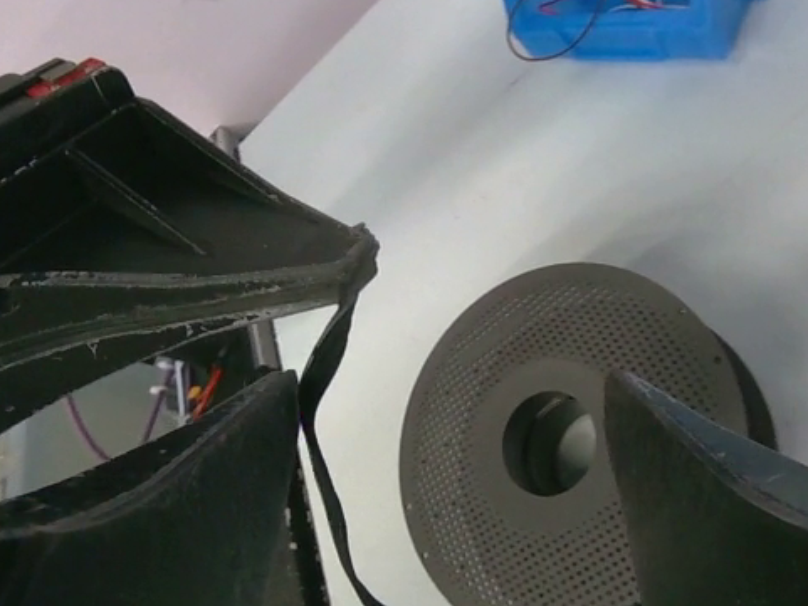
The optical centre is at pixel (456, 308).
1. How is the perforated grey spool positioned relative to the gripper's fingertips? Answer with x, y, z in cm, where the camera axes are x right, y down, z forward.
3.2, 10.8, 18.1
